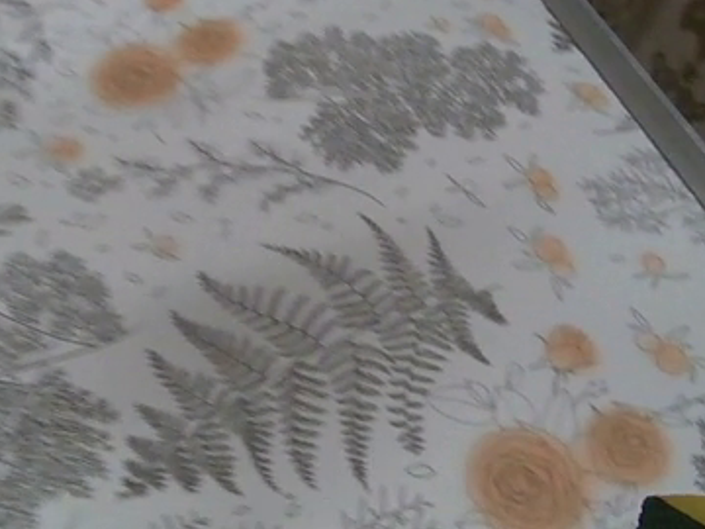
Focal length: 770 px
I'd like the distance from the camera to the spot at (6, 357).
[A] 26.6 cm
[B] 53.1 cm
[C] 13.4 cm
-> [A]
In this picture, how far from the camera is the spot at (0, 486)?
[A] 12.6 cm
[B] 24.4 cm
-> [B]
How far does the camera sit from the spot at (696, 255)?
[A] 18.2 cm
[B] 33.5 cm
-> [B]
